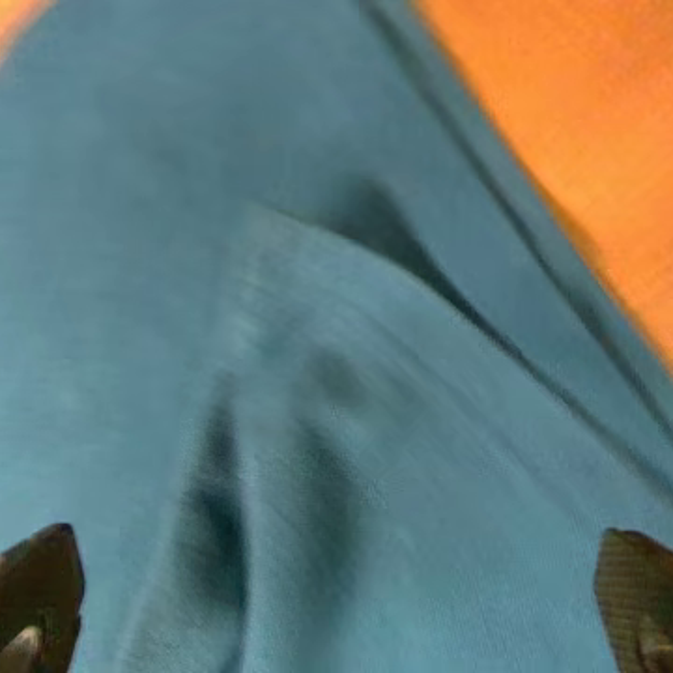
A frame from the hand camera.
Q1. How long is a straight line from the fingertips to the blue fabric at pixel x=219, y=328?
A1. About 11.6 cm.

